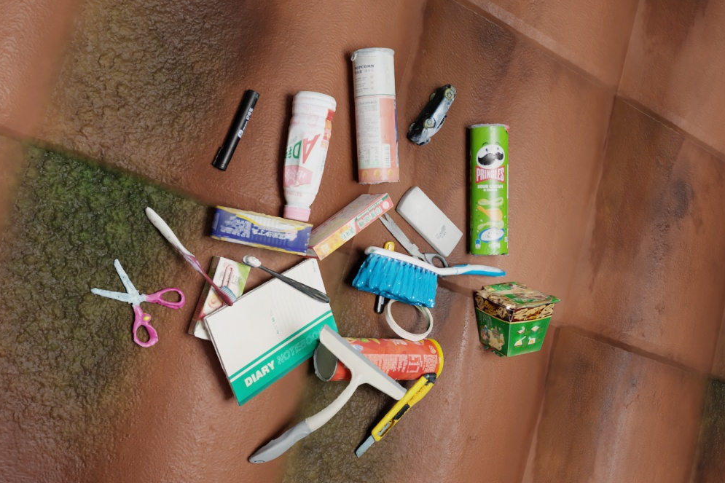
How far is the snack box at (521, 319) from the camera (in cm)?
121.7
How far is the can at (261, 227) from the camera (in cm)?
99.3
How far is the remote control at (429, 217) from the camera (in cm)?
117.5
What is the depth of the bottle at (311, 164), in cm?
104.1
